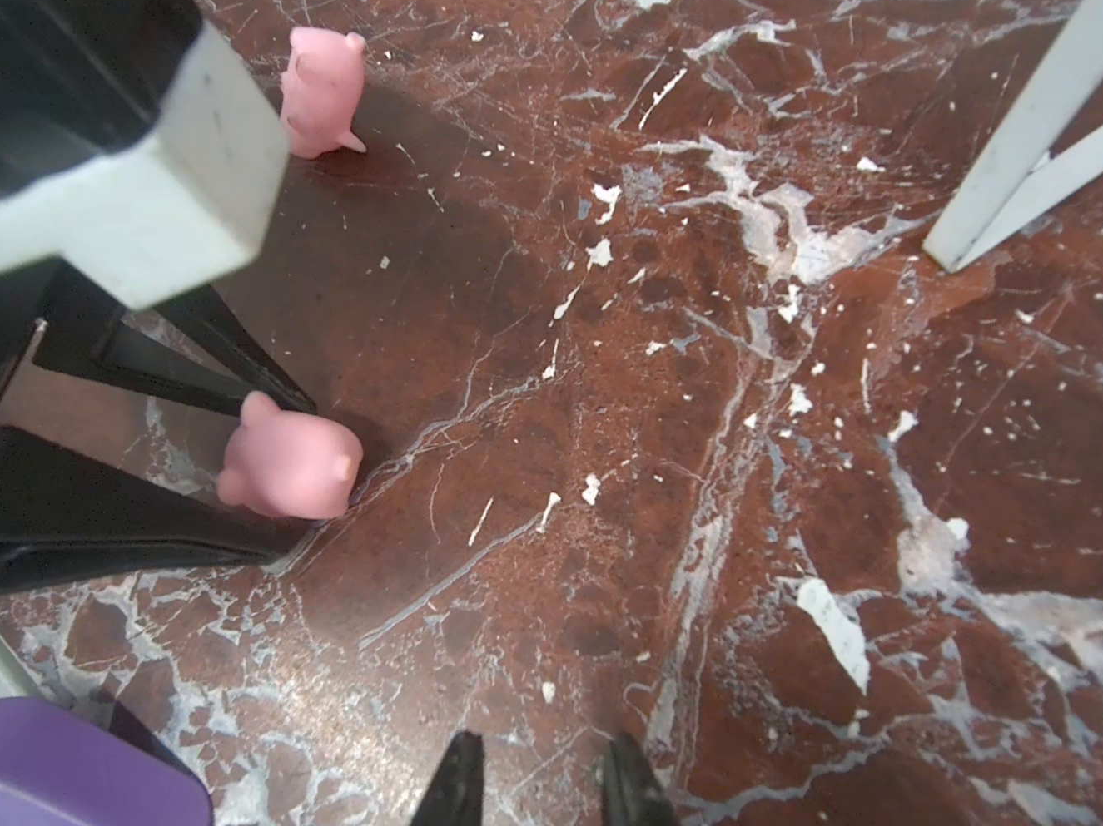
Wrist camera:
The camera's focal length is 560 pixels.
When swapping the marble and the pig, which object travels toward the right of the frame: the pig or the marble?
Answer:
The pig
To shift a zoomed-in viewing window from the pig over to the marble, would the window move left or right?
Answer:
Right
